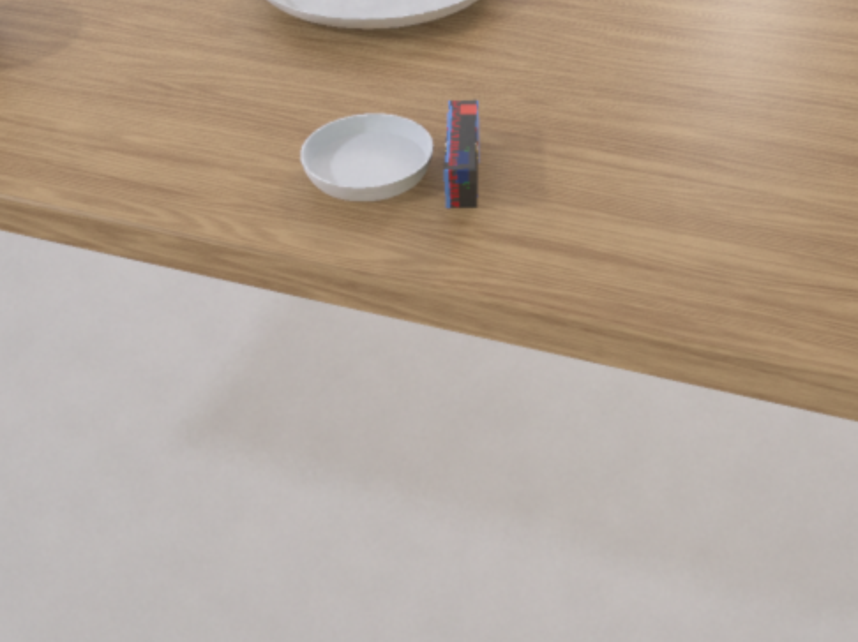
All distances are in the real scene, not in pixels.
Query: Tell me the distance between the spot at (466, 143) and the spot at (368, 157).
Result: 7 cm
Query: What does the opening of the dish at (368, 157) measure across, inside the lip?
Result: 7 cm
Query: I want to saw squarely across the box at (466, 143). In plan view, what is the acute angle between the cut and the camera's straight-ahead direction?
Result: 87 deg
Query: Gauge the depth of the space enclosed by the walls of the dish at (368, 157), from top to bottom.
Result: 1 cm
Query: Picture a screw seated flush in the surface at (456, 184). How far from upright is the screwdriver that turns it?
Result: 90 deg
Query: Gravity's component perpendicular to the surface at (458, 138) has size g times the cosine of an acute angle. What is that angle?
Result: 0 deg
